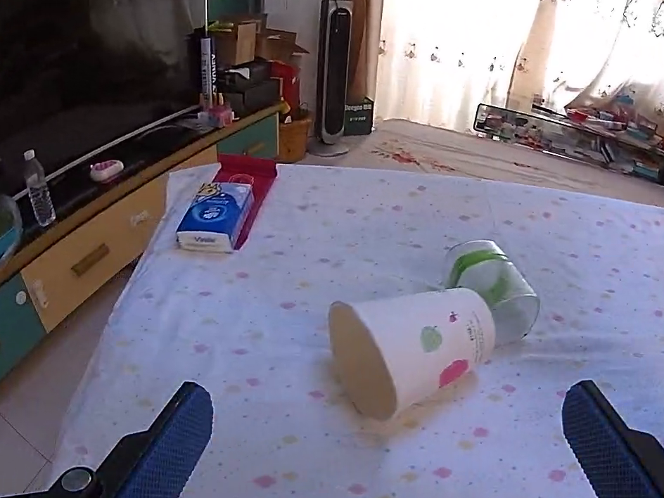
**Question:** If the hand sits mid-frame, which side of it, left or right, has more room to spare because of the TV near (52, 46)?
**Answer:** Right

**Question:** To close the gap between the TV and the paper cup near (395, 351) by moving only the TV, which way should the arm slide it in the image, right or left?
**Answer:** Right

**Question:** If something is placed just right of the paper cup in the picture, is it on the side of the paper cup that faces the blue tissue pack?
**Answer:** No

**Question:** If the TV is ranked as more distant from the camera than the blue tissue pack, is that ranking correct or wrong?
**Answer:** Correct

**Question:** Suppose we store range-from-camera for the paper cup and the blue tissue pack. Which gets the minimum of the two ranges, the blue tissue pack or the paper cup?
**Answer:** The paper cup

